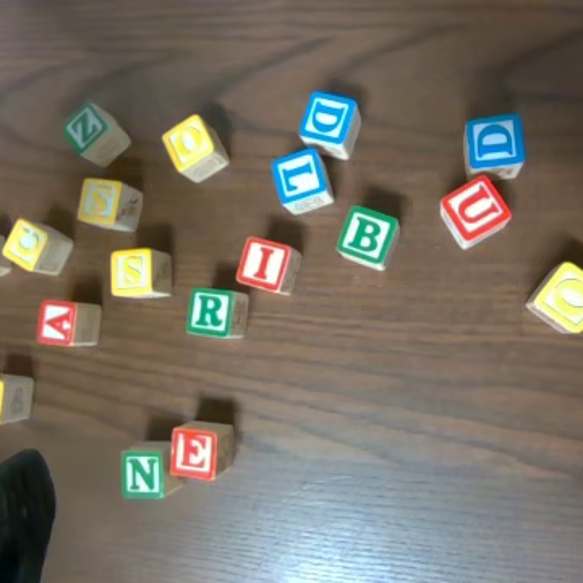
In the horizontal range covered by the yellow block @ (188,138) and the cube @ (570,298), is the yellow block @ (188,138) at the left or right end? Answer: left
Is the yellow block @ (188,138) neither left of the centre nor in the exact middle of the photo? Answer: no
